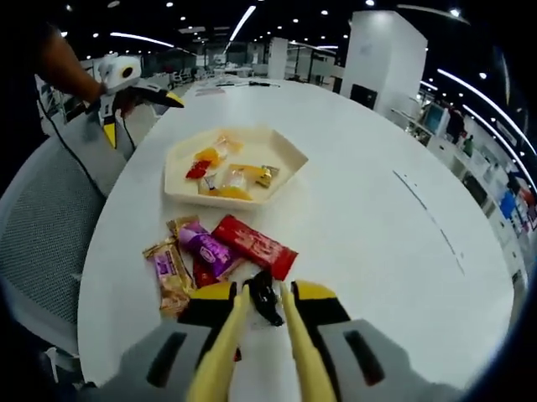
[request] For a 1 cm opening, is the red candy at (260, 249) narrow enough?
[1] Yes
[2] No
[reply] 2
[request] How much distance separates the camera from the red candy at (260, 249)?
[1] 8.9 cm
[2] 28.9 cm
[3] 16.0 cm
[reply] 3
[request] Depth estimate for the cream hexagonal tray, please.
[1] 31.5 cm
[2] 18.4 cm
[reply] 1
